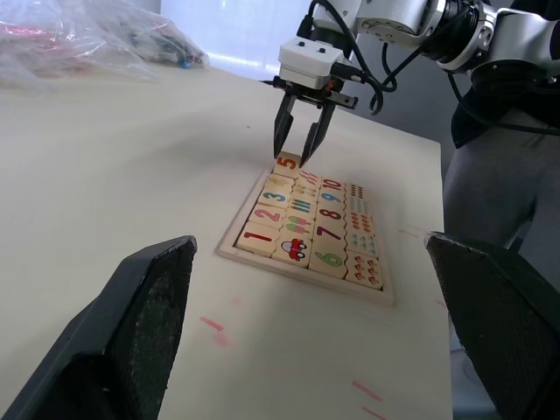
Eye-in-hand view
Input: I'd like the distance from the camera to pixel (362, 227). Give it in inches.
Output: Pixel (362, 227) sits about 12.8 in away.
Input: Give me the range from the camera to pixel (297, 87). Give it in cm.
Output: I'd say 34.0 cm.
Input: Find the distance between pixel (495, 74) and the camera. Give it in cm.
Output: Roughly 35.8 cm from the viewpoint.
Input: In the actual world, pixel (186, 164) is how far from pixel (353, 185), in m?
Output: My estimate is 0.190 m.
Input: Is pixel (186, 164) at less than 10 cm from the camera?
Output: No.
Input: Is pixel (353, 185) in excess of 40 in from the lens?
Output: No.
